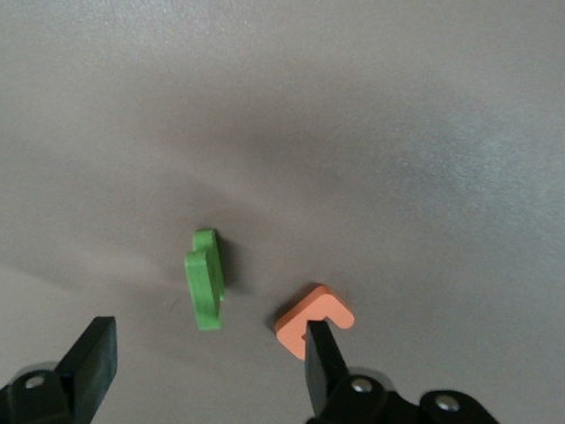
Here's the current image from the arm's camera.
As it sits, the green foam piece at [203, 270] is 2.8 centimeters tall.
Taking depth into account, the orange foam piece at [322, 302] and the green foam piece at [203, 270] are 5.8 centimeters apart.
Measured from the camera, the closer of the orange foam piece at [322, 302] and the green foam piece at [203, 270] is the green foam piece.
